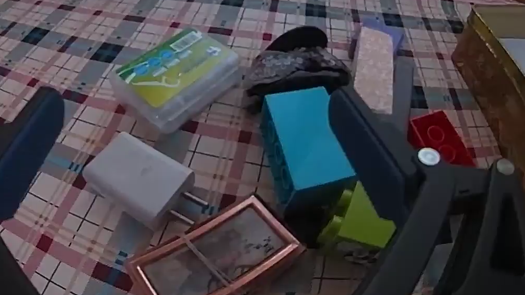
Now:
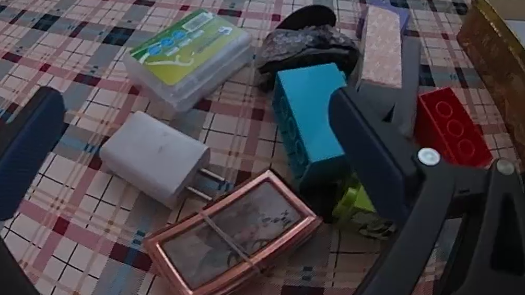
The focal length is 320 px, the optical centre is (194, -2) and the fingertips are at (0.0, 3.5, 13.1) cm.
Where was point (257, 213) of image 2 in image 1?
[240, 238]
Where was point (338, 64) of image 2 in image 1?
[328, 87]
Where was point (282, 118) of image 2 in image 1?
[269, 142]
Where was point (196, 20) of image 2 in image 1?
[185, 39]
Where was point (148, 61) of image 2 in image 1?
[134, 81]
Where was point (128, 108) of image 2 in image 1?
[114, 127]
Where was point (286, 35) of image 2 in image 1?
[275, 57]
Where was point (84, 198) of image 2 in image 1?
[68, 217]
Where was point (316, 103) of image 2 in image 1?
[303, 127]
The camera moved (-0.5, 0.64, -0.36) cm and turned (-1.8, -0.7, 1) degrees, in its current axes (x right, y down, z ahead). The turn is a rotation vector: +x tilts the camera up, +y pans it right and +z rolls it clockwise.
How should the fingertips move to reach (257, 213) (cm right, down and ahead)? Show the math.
Match in image 1: (240, 238)
Lens distortion: too large to triangulate
Depth ≈ 12.0 cm
Right of the camera ≈ 2.9 cm
Down from the camera ≈ 9.8 cm
Offset = (right, down, depth) - fingertips = (2.9, 9.8, 12.0) - (0.0, 3.5, 13.1) = (2.9, 6.3, -1.1) cm
Is that point where the fingertips would close? no
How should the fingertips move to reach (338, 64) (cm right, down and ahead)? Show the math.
Match in image 1: (328, 87)
Lens distortion: too large to triangulate
Depth ≈ 19.2 cm
Right of the camera ≈ 9.5 cm
Down from the camera ≈ 4.3 cm
Offset = (right, down, depth) - fingertips = (9.5, 4.3, 19.2) - (0.0, 3.5, 13.1) = (9.5, 0.8, 6.1) cm
Is that point where the fingertips would close? no
